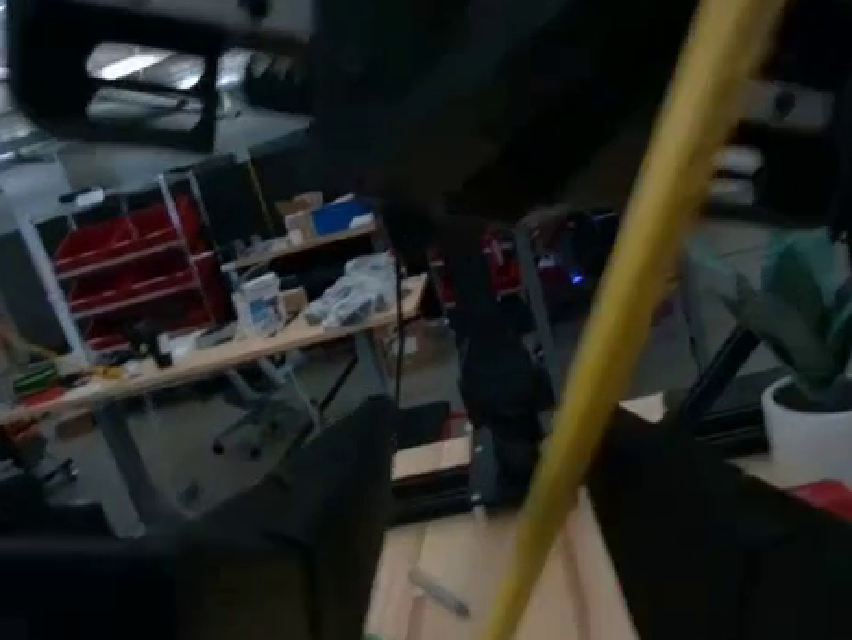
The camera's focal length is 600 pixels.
left or right the long yellow pencil = Right
the long yellow pencil depth = 2.2 inches
